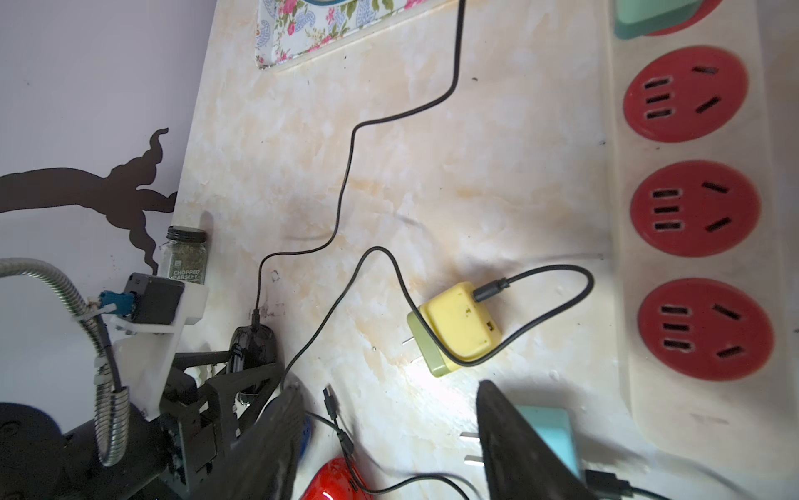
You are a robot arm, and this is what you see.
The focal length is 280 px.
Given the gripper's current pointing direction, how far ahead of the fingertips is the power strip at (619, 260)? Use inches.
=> Depth-wise, along the approach, the power strip at (619, 260) lies in front of the fingers by 2.0 in.
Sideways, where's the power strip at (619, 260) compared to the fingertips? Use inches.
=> Centering the tool tip on the power strip at (619, 260) calls for a sideways translation of 4.2 in right.
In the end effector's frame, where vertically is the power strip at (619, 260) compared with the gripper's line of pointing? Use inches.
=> To line the gripper up with the power strip at (619, 260) in its own frame, it must move 0.9 in up.
